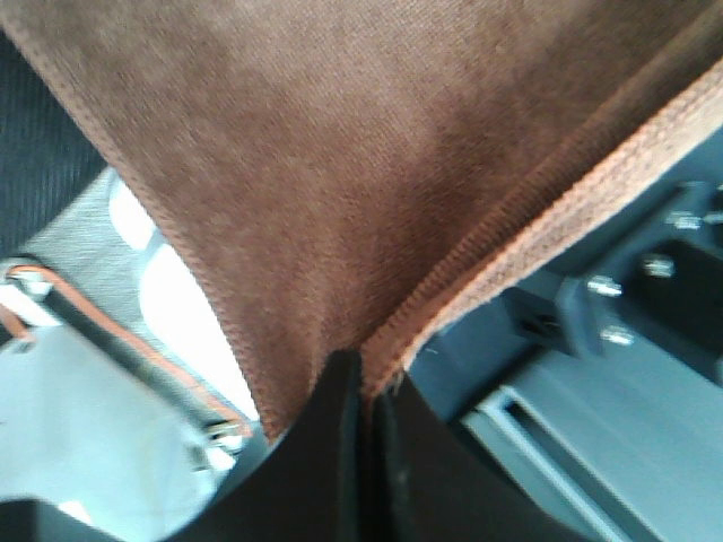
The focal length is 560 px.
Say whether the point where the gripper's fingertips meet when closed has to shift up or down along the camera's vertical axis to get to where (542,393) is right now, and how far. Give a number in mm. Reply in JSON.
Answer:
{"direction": "down", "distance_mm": 63}

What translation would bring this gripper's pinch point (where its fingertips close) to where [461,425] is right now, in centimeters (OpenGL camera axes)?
(6.7, -8.5, -24.4)

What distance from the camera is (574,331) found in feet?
0.914

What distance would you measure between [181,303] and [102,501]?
799 millimetres

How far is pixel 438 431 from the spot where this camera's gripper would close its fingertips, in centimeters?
3.8

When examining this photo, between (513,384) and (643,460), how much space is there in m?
0.083

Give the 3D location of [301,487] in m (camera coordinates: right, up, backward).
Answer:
(-0.007, -0.030, -0.070)

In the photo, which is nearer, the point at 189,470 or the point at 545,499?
the point at 545,499

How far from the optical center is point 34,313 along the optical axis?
40.33 inches

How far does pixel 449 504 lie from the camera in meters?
0.066

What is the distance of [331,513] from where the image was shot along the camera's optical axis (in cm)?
6.3

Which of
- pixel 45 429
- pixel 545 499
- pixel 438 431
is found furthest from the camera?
pixel 45 429

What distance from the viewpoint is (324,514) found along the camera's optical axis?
0.206ft

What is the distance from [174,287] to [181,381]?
0.841m

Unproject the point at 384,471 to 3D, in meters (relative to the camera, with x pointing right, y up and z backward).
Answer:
(0.004, -0.031, -0.078)

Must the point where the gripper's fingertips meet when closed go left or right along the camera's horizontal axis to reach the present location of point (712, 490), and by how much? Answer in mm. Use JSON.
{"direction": "right", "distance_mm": 181}

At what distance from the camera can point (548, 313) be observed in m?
0.286

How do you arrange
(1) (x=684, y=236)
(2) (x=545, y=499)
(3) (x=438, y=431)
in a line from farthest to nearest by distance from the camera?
(2) (x=545, y=499)
(1) (x=684, y=236)
(3) (x=438, y=431)

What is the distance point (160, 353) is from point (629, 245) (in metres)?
1.076

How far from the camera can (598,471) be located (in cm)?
32.9

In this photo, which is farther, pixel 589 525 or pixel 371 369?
pixel 589 525

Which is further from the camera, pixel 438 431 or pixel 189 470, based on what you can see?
pixel 189 470

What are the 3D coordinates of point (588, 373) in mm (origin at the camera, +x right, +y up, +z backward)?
(143, -79, -352)

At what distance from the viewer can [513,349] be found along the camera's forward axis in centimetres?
35.6

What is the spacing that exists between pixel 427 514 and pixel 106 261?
1095mm

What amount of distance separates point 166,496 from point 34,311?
454mm

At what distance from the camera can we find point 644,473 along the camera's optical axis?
31.2 centimetres
